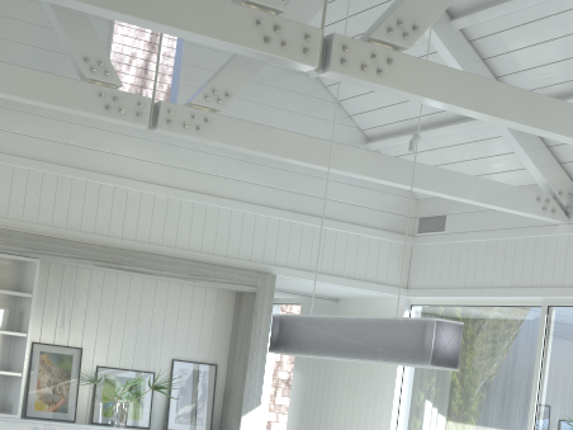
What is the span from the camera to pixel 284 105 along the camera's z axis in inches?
445

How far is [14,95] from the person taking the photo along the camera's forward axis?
7.59m

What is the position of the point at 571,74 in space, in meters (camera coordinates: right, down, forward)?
(2.24, -1.10, 9.09)

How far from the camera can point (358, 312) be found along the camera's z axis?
12.7 metres

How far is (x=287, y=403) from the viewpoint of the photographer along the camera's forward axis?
49.3 feet

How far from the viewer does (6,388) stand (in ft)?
33.4

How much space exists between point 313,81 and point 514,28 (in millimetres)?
2811

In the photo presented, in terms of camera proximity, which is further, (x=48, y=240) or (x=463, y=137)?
(x=463, y=137)

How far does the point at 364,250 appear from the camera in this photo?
1168cm

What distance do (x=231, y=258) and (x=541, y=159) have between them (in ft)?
10.0

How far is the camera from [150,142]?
10.6 meters

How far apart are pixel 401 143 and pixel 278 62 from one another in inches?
212

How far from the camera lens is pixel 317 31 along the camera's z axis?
607 cm

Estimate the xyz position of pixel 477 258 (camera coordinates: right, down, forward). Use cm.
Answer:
(186, 43, 1101)

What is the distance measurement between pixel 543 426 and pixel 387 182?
8.82 feet

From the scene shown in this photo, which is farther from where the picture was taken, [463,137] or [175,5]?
[463,137]

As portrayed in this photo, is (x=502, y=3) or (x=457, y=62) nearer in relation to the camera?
(x=502, y=3)

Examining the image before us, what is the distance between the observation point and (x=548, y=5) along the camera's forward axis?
28.6 ft

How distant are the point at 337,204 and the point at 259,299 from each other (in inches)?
53.8

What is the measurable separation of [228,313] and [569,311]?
337 centimetres

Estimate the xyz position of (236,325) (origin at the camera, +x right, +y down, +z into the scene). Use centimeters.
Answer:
(-50, 111, 1116)

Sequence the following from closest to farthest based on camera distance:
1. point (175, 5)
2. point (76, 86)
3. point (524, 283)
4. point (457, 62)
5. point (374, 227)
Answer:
point (175, 5)
point (76, 86)
point (457, 62)
point (524, 283)
point (374, 227)

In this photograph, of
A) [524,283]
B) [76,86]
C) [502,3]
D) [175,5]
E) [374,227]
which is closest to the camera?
[175,5]
